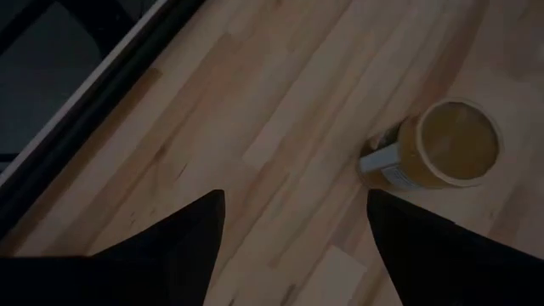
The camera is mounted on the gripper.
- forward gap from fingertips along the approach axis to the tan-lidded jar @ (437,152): 2.6 in
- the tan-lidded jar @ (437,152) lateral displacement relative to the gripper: 3.6 in right
